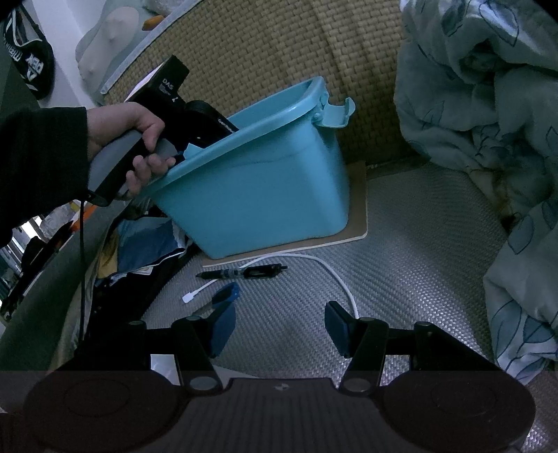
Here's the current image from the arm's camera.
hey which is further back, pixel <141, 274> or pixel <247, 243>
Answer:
Pixel <141, 274>
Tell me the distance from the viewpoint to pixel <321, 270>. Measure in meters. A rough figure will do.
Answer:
0.26 m
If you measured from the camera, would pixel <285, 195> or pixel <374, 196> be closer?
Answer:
Pixel <285, 195>
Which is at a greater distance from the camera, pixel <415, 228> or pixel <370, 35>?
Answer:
Pixel <370, 35>
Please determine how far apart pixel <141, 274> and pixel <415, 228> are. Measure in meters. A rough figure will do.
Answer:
0.41 m
